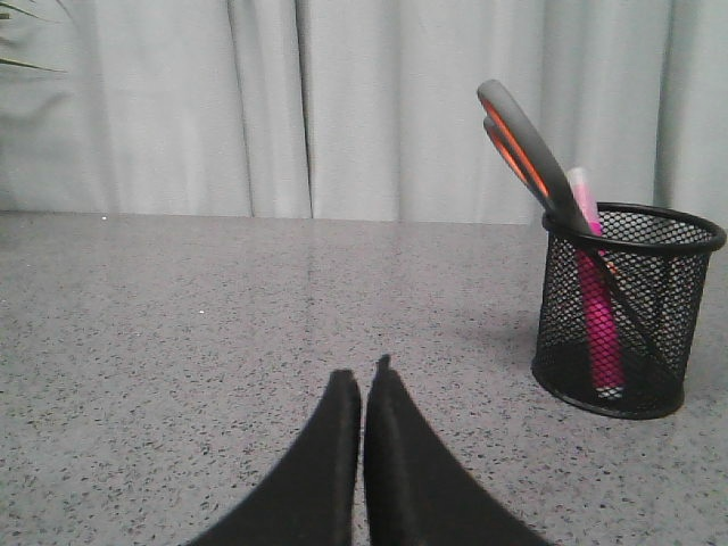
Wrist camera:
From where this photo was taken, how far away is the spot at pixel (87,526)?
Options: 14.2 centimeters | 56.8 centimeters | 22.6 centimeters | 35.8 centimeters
22.6 centimeters
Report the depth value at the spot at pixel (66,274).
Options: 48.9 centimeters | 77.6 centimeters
48.9 centimeters
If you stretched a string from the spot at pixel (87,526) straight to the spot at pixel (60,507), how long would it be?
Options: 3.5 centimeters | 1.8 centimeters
1.8 centimeters
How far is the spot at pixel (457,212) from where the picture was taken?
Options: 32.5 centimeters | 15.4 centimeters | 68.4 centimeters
68.4 centimeters
